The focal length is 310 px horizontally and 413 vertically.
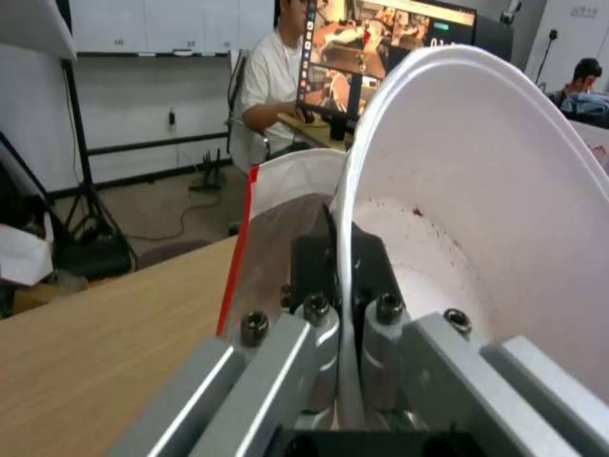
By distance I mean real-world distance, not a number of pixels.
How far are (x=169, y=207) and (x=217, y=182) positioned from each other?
1.843 ft

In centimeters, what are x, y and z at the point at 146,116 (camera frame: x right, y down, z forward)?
(-133.2, -72.7, 260.0)

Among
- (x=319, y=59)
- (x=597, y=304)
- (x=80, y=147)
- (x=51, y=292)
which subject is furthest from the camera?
(x=80, y=147)

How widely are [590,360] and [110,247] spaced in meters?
2.155

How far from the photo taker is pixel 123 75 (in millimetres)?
2399

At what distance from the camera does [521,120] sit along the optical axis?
0.710 feet

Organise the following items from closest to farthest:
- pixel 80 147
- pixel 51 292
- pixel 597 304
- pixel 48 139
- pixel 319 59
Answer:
pixel 597 304 < pixel 319 59 < pixel 51 292 < pixel 80 147 < pixel 48 139

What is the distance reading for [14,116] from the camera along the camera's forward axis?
210.5cm

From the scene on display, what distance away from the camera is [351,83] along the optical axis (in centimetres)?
119.4

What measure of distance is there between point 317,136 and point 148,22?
1.686 m

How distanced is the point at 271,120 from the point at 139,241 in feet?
3.946

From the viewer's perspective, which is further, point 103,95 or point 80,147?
point 103,95

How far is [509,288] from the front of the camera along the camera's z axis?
244 mm

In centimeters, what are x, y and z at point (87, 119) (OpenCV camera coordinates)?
(-165.9, -63.8, 233.6)

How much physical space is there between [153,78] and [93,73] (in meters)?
0.425

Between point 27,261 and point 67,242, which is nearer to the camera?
point 27,261

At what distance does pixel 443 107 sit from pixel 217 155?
301.8 cm

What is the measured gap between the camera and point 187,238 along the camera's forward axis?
7.368 ft

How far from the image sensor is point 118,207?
7.883ft

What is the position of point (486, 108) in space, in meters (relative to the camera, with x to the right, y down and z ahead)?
(0.129, -0.065, 0.215)

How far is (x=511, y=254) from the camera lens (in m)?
0.244

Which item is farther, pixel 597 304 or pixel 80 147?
pixel 80 147

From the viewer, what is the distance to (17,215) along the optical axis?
1.879 meters
